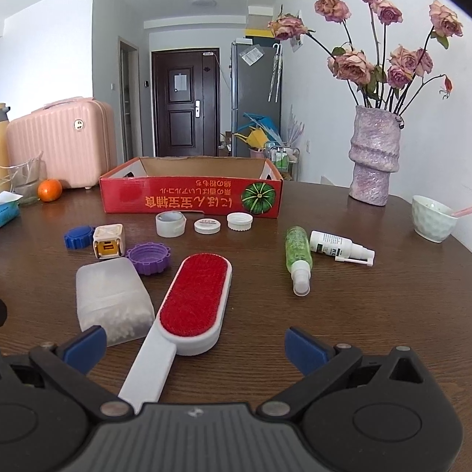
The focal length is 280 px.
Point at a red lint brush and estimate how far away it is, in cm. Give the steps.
Position in the image: (191, 299)
Opposite edges: (154, 322), (209, 349)
Size in pixels = √((209 − 154)² + (349 − 322)²) = 61 px
Real size ≈ 5.0 cm
Depth = focal length × real size ÷ size in pixels = 280 × 5.0 ÷ 61 = 23.0 cm
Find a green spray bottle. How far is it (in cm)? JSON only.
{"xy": [298, 257], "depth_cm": 30.1}
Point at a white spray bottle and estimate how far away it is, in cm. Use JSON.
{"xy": [339, 248], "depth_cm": 33.6}
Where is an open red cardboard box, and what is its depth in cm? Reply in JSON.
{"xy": [191, 198], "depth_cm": 46.7}
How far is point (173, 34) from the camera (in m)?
3.432
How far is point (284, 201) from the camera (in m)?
0.552
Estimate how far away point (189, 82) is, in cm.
397.0
